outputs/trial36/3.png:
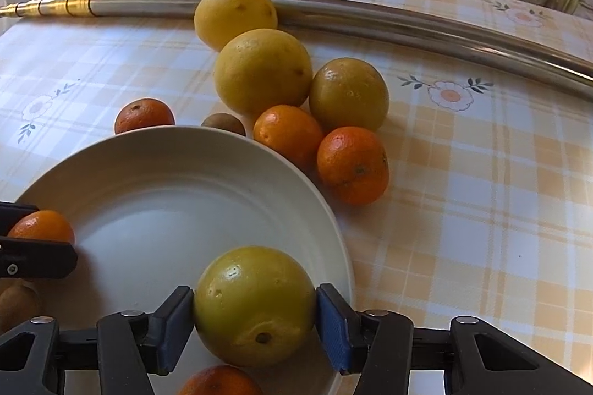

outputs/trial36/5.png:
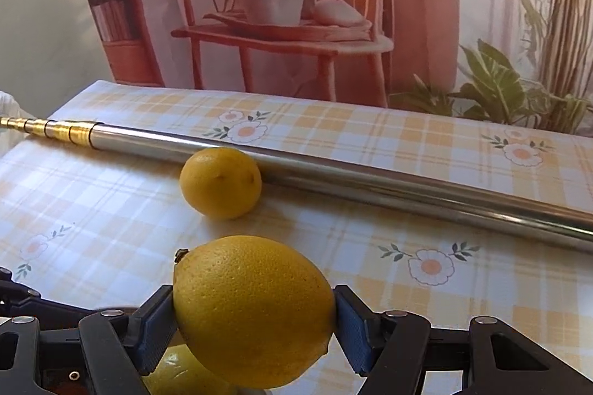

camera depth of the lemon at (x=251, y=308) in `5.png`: 114 millimetres
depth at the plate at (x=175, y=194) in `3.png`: 224 millimetres
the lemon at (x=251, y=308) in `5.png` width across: 49 millimetres
